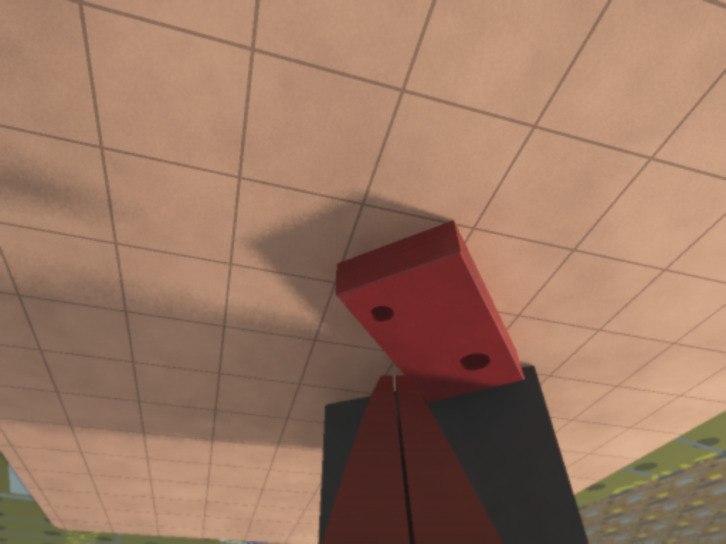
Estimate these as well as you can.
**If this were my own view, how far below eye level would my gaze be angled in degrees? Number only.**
43

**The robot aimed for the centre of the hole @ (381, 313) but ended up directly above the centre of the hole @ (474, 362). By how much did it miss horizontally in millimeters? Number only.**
52

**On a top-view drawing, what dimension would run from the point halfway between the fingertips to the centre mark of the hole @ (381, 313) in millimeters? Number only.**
4

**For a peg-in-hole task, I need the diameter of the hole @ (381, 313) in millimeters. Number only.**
9

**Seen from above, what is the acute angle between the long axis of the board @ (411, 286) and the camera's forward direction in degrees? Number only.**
27

